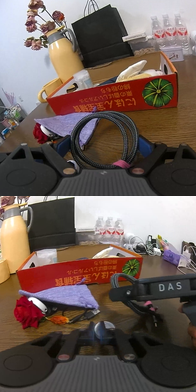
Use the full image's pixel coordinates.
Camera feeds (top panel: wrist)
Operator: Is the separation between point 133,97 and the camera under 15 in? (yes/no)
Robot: Yes.
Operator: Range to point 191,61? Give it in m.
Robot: 0.366 m.
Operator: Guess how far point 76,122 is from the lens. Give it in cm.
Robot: Looks like 25.8 cm.
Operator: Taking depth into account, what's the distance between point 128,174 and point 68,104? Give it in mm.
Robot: The distance is about 258 mm.
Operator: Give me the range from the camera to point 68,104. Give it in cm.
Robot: Approximately 29.0 cm.
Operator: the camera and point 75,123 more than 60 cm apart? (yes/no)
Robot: No.
